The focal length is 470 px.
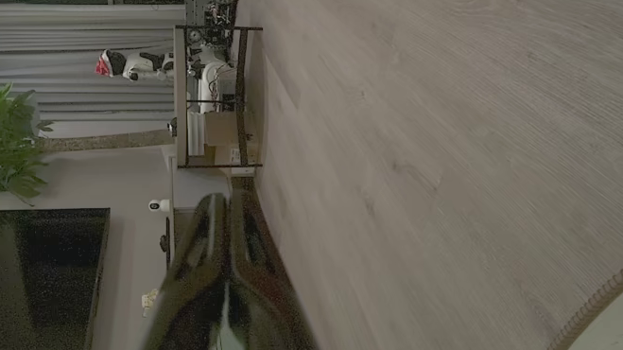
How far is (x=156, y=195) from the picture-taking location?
115.51 inches

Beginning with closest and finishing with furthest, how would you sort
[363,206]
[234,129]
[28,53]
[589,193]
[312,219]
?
[589,193]
[363,206]
[312,219]
[234,129]
[28,53]

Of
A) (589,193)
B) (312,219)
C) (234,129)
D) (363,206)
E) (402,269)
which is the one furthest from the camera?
(234,129)

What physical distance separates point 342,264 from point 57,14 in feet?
10.657

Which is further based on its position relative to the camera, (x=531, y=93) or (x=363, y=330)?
(x=363, y=330)

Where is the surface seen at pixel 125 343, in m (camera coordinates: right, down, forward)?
(-0.840, 0.768, 2.095)

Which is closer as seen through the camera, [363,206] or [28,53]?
[363,206]

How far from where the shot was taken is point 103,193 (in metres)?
2.909

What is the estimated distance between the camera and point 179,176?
2.533m

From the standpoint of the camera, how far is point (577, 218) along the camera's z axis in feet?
2.102

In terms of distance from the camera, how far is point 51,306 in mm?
2148

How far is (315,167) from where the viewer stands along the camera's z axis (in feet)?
5.468

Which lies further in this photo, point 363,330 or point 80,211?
point 80,211

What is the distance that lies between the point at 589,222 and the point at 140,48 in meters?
3.589

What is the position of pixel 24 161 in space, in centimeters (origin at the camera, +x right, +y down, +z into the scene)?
(-205.4, -8.1, 310.0)

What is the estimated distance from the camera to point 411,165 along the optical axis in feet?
3.350

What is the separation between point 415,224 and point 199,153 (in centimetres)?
172.5

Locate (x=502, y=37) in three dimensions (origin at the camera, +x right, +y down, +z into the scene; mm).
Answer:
(273, -201, 731)

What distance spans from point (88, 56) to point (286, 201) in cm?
249.6

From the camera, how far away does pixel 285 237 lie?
7.000ft

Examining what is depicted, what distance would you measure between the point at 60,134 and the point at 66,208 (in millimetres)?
1081

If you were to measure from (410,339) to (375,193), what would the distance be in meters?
0.326

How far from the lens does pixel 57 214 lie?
2681mm
